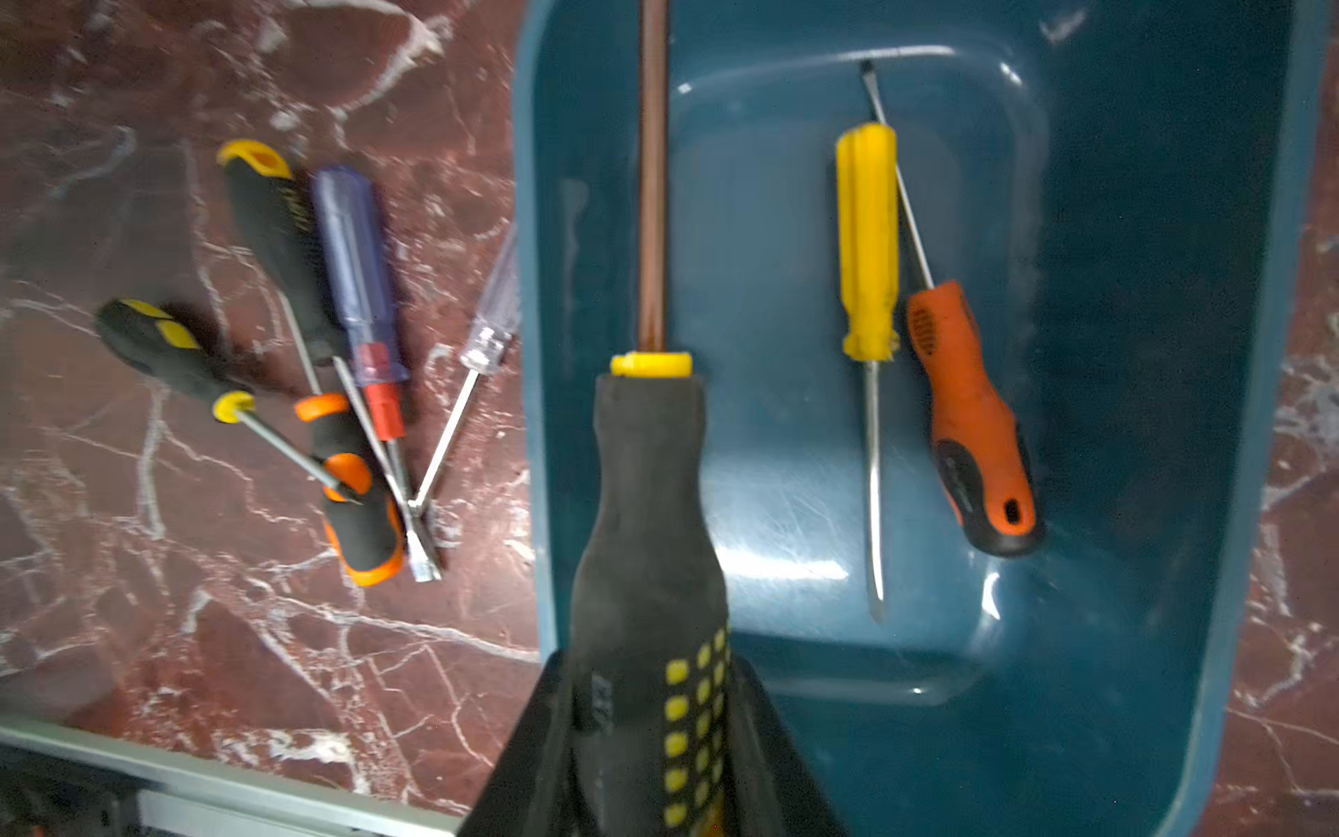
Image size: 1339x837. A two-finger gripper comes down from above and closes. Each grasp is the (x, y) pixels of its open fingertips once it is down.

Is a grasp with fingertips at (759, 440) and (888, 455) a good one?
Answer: No

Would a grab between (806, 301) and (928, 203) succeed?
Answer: Yes

